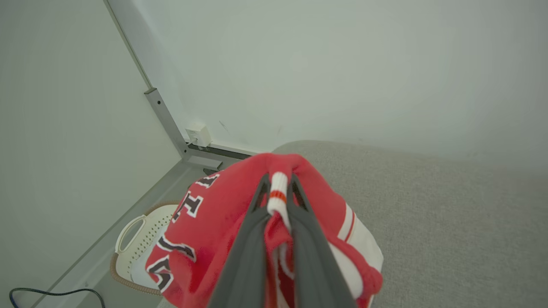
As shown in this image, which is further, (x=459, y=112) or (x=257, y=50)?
(x=257, y=50)

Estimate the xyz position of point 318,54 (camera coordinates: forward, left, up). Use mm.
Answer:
(497, -108, 222)

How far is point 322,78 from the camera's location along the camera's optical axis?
0.531 meters

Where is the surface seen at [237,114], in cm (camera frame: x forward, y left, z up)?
(75.2, 12.4, 12.1)

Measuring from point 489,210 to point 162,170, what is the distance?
91.9 cm

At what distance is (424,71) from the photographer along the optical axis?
1.383ft

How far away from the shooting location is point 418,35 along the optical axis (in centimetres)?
38.9

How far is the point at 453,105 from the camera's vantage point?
433 millimetres

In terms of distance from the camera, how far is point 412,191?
0.266m

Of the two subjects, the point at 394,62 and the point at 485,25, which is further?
the point at 394,62

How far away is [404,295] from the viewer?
0.177 meters

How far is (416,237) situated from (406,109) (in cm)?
36.2

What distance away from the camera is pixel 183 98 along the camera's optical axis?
838mm

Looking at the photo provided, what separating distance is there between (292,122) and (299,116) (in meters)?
0.037

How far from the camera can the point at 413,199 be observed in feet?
0.834

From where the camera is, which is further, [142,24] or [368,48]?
[142,24]

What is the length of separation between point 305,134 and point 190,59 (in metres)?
0.446

